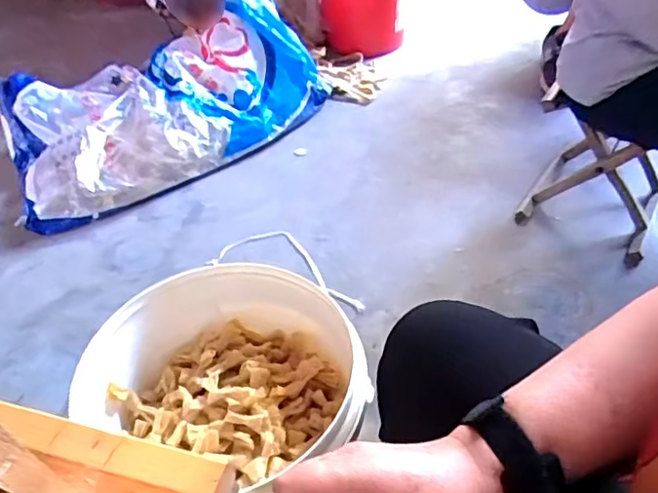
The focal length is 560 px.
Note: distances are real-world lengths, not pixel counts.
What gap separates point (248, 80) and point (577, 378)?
4.150ft

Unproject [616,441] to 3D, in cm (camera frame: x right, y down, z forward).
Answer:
(16.5, 11.2, 30.8)

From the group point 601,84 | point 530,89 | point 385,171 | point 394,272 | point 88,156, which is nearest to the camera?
point 601,84

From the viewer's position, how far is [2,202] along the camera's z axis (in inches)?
54.81

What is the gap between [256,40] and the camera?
4.766ft

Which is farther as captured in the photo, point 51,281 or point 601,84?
point 51,281

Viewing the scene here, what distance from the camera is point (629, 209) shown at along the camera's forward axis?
119.0cm

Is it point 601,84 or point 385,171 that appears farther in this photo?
point 385,171

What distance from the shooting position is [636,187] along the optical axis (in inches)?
50.50

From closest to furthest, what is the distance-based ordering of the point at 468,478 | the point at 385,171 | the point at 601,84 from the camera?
the point at 468,478 → the point at 601,84 → the point at 385,171

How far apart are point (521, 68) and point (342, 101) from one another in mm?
567

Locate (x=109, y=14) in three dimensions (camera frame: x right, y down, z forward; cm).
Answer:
(-76.4, -81.0, 204.2)

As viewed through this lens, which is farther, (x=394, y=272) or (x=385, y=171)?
(x=385, y=171)

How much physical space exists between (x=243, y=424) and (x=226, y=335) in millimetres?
149

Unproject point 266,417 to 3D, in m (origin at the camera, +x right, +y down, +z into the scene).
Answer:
(-0.066, 0.183, 0.592)

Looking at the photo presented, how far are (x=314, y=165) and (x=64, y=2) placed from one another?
147.4 centimetres

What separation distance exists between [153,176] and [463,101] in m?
0.87

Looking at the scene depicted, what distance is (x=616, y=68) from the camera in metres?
0.87

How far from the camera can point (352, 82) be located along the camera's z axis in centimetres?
169.7

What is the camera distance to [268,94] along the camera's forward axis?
1.47 m

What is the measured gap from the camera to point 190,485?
14.17 inches

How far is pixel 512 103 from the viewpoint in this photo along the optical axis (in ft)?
5.17

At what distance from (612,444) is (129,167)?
1230 mm
